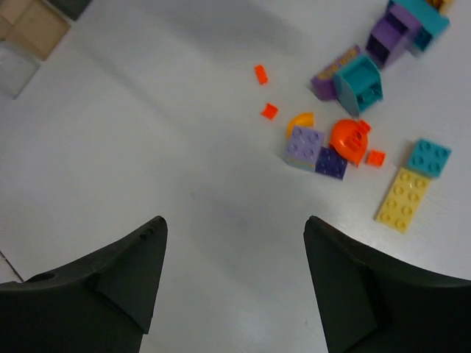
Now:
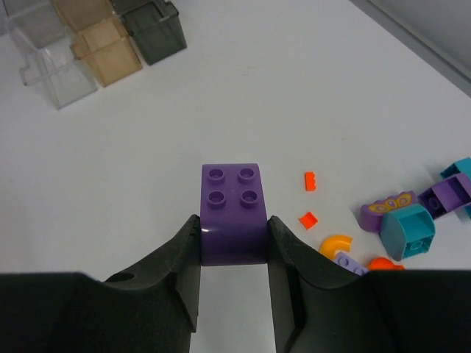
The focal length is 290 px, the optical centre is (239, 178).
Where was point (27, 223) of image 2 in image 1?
[39, 205]
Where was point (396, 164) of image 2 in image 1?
[340, 24]
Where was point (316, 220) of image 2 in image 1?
[276, 109]
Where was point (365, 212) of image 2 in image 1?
[316, 83]
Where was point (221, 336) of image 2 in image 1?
[225, 234]
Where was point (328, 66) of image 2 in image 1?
out of view
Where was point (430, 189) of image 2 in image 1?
[371, 35]
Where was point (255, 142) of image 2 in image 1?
[200, 56]
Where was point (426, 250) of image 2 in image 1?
[380, 96]
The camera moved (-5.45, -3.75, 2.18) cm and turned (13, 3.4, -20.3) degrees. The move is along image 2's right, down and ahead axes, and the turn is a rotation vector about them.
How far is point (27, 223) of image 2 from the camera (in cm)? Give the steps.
Same point in image 1: (39, 205)
Lens distortion: small
Without the rotation = (39, 205) rotated by (-13, -3.4, 20.3) degrees = (0, 194)
Disparity in y = 194 − 223 = -29 px
Pixels from centre = 194 − 178 = 16 px
Depth = (focal length × move down − pixels from centre × move ahead) ÷ disparity = (290 × (-3.75) − 16 × 2.18) ÷ (-29) = (-1087.5 − 34.88) ÷ (-29) = -1122.38 ÷ (-29) = 38.7 cm
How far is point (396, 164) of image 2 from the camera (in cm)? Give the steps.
Same point in image 1: (340, 24)
Lens distortion: small
Without the rotation = (340, 24) rotated by (-13, -3.4, 20.3) degrees = (346, 138)
Disparity in x = 346 − 396 = -50 px
Pixels from centre = 346 − 239 = 107 px
Depth = (focal length × move right − pixels from centre × move ahead) ÷ disparity = (290 × (-5.45) − 107 × 2.18) ÷ (-50) = (-1580.5 − 233.26) ÷ (-50) = -1813.76 ÷ (-50) = 36.3 cm
